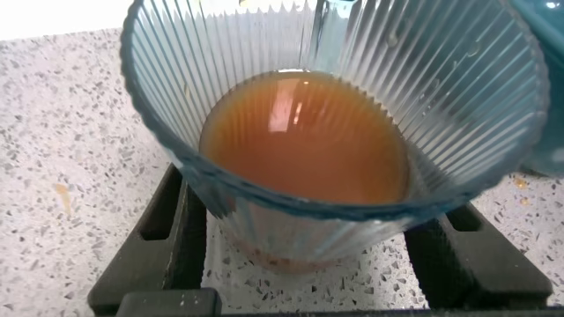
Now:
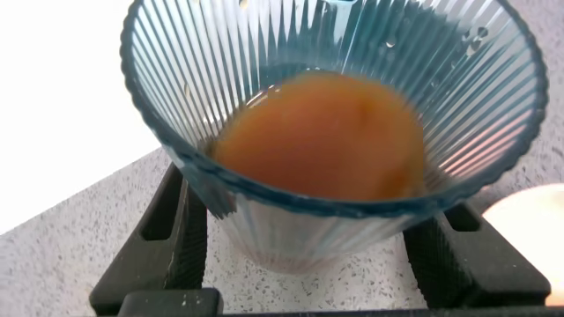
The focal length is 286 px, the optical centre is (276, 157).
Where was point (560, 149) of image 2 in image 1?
out of view
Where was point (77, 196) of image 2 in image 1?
[73, 37]
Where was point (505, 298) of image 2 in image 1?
on the gripper
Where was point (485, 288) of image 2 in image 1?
on the gripper
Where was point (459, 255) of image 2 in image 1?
on the gripper
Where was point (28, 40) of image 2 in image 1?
out of view
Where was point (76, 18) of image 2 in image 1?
out of view
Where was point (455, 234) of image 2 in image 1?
on the gripper
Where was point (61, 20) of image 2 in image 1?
out of view
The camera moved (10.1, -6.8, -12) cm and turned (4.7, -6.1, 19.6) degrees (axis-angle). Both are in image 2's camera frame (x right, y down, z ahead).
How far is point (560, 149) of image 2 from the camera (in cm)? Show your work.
In image 1: out of view, so can't triangulate
Estimated depth ≈ 25.3 cm
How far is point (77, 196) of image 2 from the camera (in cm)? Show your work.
In image 1: (73, 37)
Lens distortion: small
With the camera's turn undone = (73, 37) rotated by (-4.7, 6.1, -19.6) degrees = (97, 133)
Parallax in y = 133 - 196 = -63 px
Pixels from centre = 133 - 157 = -24 px
Depth = (focal length * move down - pixels from centre * move ahead) / parallax = (286 * (-6.8) - (-24) * (-12)) / (-63) = (-1944.8 - 288) / (-63) = -2232.8 / (-63) = 35.4 cm
